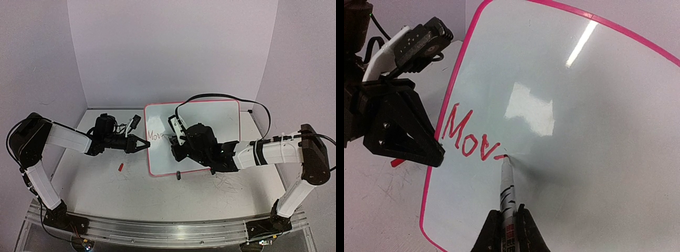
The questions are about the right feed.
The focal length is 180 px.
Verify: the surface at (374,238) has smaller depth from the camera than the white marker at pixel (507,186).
No
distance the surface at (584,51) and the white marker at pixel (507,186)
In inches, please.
4 in
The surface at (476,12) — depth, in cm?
13 cm
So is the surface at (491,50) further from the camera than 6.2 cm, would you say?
Yes
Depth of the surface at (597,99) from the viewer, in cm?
12 cm
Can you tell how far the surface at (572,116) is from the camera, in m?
0.13 m
